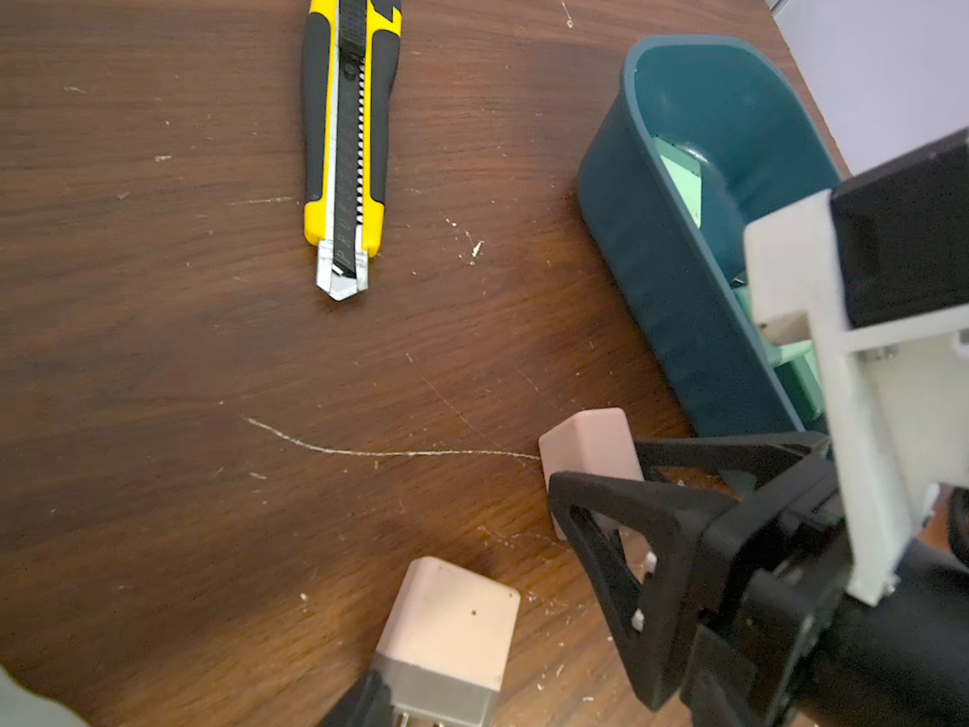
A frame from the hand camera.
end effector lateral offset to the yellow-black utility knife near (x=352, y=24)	Left: 8 centimeters.
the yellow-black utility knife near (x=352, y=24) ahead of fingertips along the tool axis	19 centimeters.
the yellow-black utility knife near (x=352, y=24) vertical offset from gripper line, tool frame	Up: 14 centimeters.
